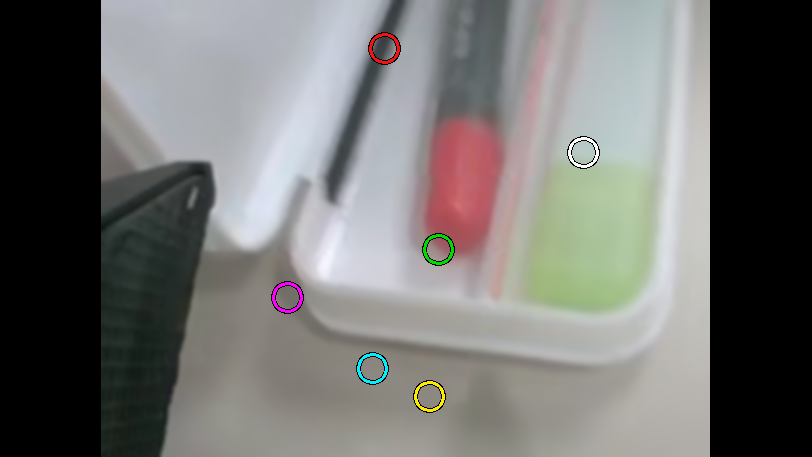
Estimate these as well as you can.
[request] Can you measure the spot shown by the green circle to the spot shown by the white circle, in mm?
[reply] Approximately 42 millimeters
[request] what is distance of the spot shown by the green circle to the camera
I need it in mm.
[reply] Approximately 225 millimeters
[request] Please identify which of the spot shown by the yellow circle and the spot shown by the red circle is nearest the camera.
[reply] The spot shown by the yellow circle
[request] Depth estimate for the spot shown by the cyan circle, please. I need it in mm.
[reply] Approximately 211 millimeters
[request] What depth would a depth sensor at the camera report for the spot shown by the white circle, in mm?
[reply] Approximately 222 millimeters
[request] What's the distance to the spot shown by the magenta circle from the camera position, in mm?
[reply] Approximately 228 millimeters
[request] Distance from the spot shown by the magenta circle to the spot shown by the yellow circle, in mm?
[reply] Approximately 46 millimeters
